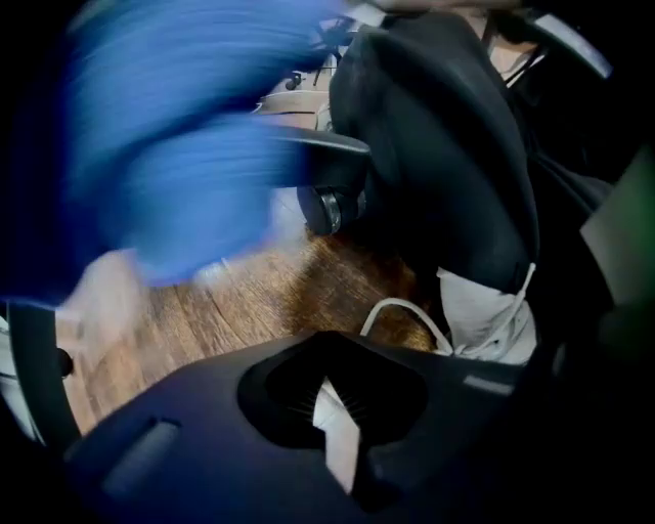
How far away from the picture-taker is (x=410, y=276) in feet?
0.501

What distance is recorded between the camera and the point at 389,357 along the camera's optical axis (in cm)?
4.8

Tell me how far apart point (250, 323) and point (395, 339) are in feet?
0.437

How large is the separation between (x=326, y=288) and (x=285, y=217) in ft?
0.316

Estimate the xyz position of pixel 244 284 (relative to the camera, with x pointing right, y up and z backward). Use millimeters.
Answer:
(-78, -26, -140)

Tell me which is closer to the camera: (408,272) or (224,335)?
(224,335)

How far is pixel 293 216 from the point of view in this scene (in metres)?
0.178

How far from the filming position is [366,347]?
6.1 centimetres

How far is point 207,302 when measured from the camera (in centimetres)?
12.9

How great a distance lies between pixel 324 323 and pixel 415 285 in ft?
0.336

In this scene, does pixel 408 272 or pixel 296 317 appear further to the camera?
pixel 408 272

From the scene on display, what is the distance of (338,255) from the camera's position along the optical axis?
15.9cm

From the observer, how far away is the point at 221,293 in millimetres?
134

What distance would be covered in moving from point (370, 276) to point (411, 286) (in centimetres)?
4.7

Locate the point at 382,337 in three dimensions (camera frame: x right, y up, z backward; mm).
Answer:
(53, -73, -125)

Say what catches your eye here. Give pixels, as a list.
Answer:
- white laced shoe (486,317)

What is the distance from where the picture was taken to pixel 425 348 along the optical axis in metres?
0.120
